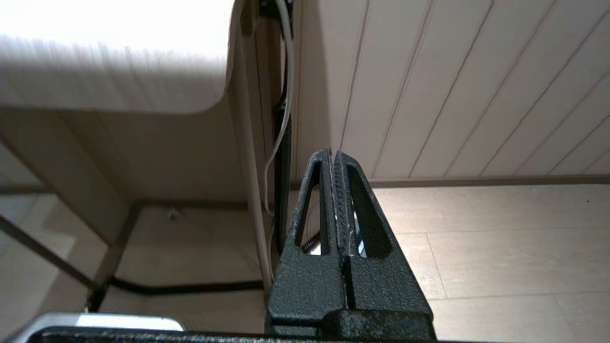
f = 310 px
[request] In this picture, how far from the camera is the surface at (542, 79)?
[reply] Somewhere near 710mm.
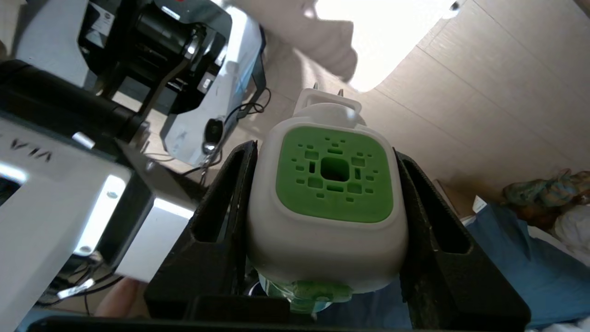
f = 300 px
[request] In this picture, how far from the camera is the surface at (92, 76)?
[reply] Somewhere near 770mm.
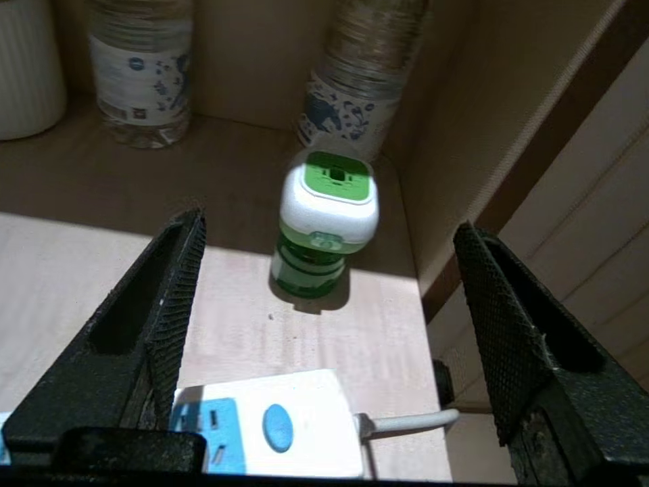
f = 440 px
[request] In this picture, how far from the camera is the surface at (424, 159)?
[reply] Somewhere near 335mm.
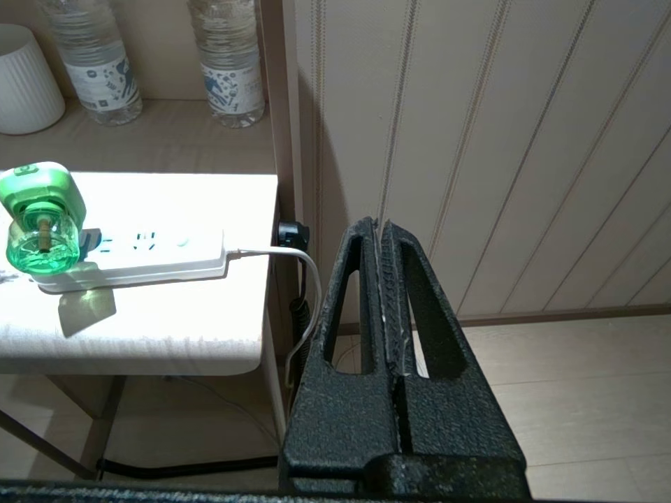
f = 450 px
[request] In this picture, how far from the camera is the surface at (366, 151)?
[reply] Somewhere near 557mm.
